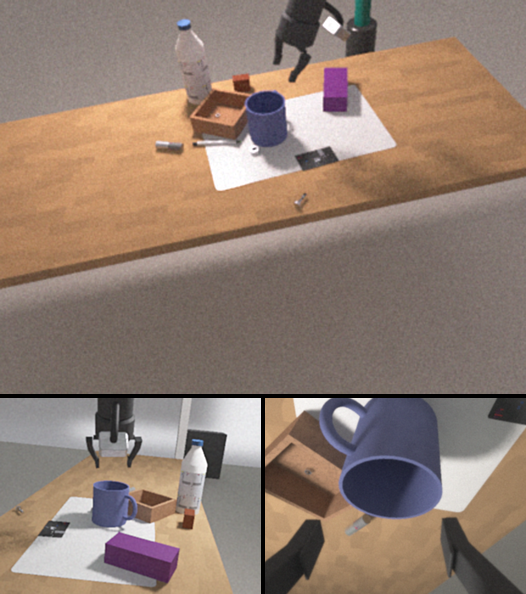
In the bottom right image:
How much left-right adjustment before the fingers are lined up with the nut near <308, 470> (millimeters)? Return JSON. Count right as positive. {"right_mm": -121}
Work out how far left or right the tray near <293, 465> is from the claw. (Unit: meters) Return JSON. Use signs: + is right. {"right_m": -0.14}
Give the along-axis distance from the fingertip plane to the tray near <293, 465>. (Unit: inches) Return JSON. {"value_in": 8}
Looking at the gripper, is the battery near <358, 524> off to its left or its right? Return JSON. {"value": "left"}
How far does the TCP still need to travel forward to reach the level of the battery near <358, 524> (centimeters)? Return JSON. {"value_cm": 23}
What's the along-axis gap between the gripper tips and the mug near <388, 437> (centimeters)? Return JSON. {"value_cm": 8}
